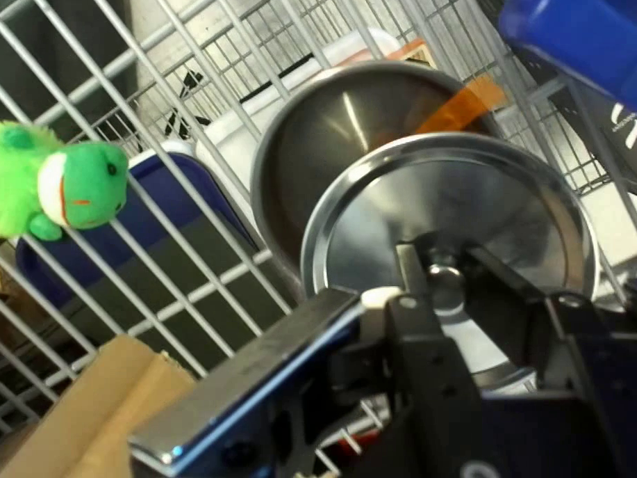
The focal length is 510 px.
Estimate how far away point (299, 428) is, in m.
0.100
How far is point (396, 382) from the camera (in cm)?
10.8
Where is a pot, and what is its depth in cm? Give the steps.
Location: (315, 143)
Edges: (257, 226), (405, 61)
Size in the image = √((405 - 257)² + (226 - 61)²) = 222 px
True size ≈ 8.6 cm
Distance from the camera = focal length · true size / size in the image = 510 · 8.6 / 222 = 19.8 cm
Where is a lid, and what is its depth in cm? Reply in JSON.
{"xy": [449, 193], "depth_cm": 17.2}
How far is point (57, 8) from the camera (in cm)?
74.8
